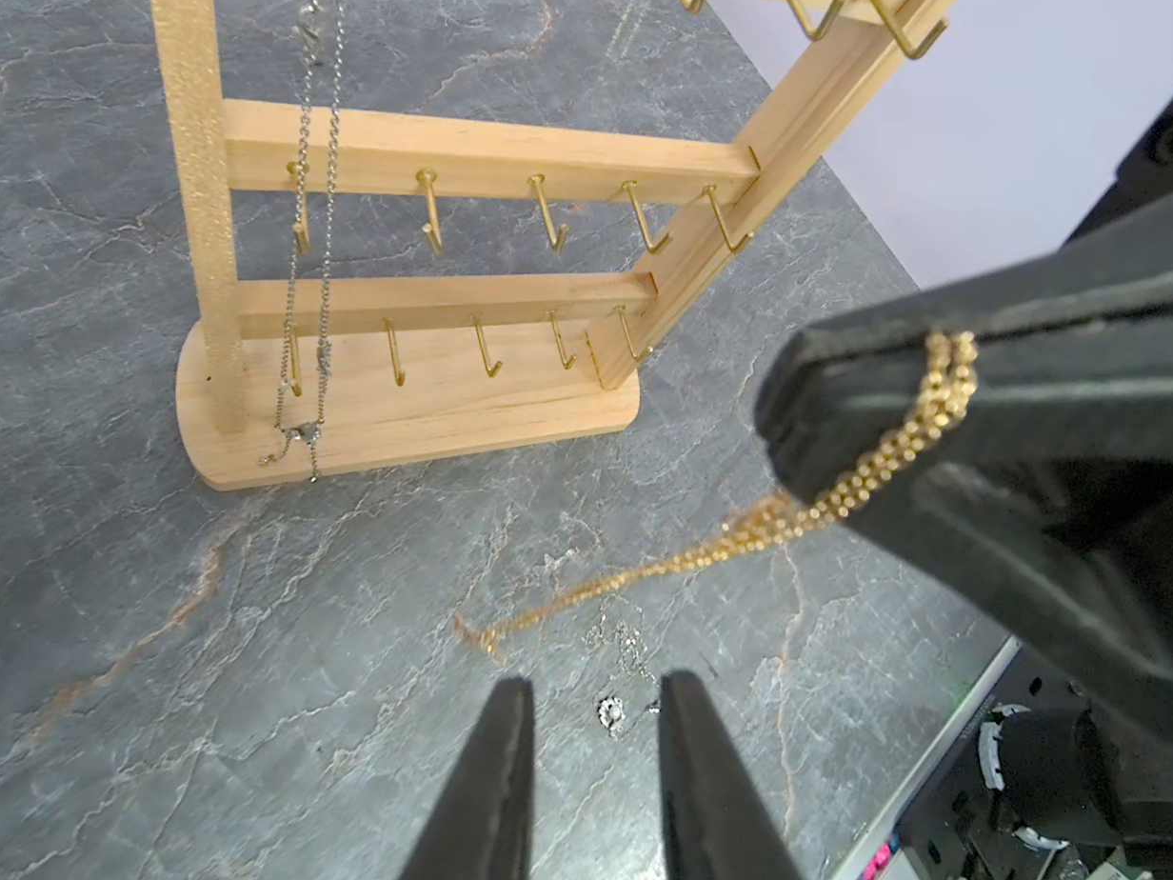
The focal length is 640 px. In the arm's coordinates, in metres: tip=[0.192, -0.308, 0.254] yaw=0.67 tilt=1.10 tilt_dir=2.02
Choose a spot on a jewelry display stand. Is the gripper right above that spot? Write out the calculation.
Jewelry display stand: at (516, 392)
Where the gripper would land: (372, 772)
Offset right in the image ~ 0.049 m
Offset up in the image ~ 0.178 m
Image right, in the arm's axes = (cos(yaw), sin(yaw)) = (cos(0.67), sin(0.67)) = (0.784, 0.621)
Image up, in the arm's axes = (-sin(yaw), cos(yaw)) = (-0.621, 0.784)
Move = offset right * image right + offset up * image up = 0.049 * (0.784, 0.621) + 0.178 * (-0.621, 0.784) = (-0.072, 0.170) m
Goal = tip + move = (0.192, -0.308) + (-0.072, 0.170) = (0.120, -0.138) m
Distance to move = sqrt((-0.072)**2 + 0.170**2) = 0.185 m
Lined up (within 0.02 m)? 0.185 >= 0.02, so no
